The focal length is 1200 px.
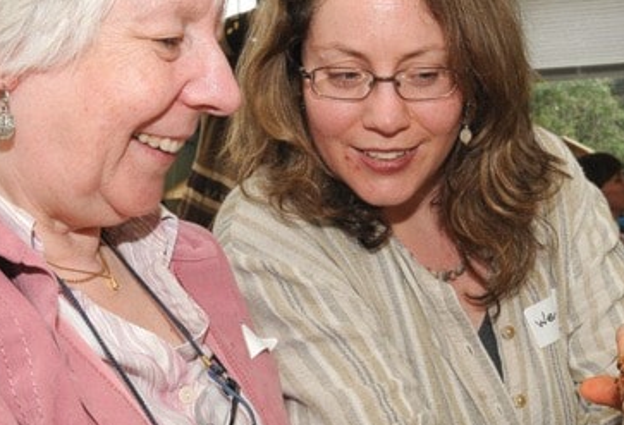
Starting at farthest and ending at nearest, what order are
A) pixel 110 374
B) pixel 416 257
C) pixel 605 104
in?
pixel 605 104 > pixel 416 257 > pixel 110 374

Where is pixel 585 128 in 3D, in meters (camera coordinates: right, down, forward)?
(1.77, -0.55, 7.76)

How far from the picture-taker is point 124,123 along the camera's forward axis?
1.07 metres

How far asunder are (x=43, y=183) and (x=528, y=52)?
85 cm

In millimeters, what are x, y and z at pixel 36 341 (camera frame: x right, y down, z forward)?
(-214, 101, 945)

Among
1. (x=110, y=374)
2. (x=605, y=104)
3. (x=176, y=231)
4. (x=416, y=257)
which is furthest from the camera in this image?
(x=605, y=104)

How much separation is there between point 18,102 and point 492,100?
2.47ft

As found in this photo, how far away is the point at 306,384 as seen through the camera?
1346 mm

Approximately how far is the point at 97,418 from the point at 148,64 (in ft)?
1.02

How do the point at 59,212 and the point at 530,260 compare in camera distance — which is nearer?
the point at 59,212

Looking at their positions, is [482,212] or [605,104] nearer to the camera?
[482,212]

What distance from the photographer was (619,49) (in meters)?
7.73

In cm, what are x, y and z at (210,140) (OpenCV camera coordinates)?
(-20, -14, 242)

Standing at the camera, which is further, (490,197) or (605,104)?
(605,104)

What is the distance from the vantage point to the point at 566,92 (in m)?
7.83

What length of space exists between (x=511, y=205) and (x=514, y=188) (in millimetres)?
28

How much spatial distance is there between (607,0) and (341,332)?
6.88 metres

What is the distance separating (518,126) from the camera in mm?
1653

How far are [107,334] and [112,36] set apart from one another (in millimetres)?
266

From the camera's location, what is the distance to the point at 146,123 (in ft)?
3.59

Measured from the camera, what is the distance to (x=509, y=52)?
1586 millimetres

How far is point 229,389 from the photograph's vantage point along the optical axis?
3.96 ft

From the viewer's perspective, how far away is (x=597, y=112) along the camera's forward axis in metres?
7.75
